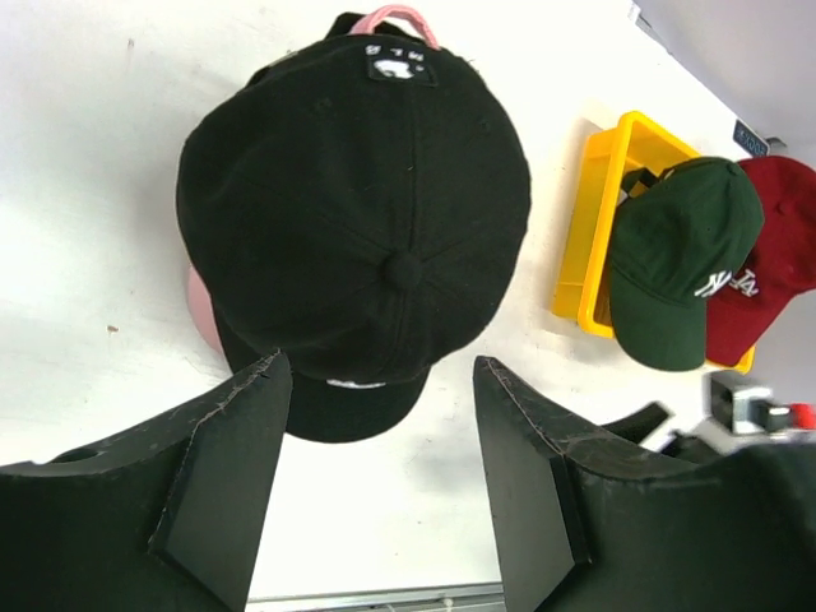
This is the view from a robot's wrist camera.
width of the green cap at [684, 235], in cm? 12.5
What size is the green cap at [684, 235] along its longest edge, in cm? 22.1
Which is nearest the camera out of the black cap at [352, 198] and the green cap at [684, 235]? black cap
